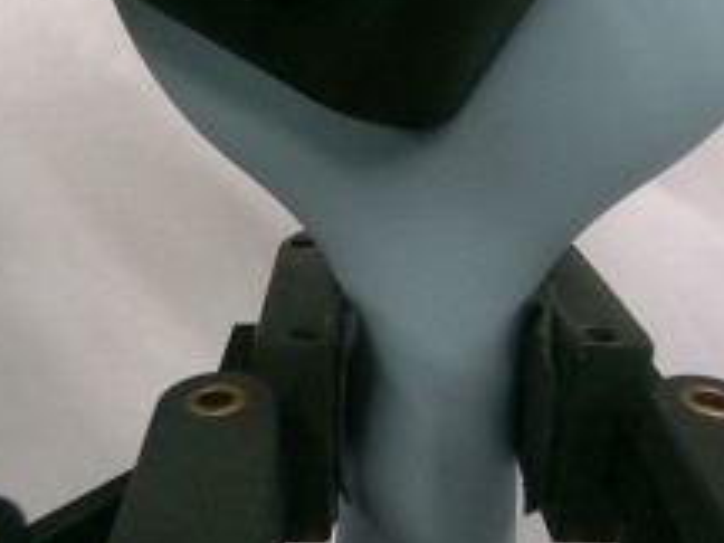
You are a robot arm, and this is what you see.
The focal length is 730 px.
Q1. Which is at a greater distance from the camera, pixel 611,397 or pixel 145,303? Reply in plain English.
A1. Pixel 145,303 is farther.

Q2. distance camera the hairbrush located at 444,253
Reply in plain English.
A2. 7.4 centimeters, roughly.

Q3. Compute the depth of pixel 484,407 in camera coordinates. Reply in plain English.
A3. 8.3 centimeters.

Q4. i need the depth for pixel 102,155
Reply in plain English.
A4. Around 23.6 centimeters.

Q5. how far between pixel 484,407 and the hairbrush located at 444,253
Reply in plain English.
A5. Around 2.0 centimeters, point to point.

